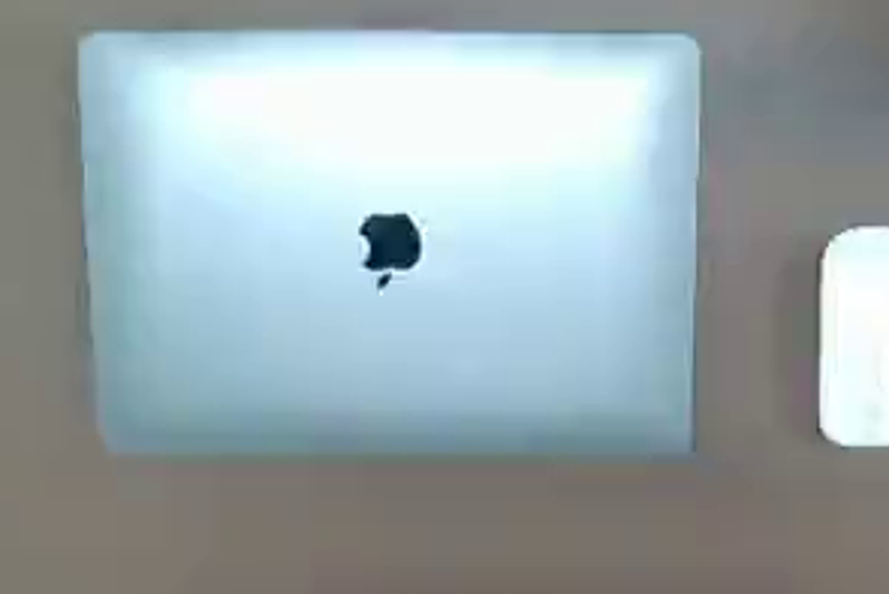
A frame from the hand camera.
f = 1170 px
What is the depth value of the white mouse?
23.1 inches
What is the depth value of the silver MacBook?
22.8 inches
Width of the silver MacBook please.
8.2 inches
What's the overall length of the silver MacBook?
11.9 inches
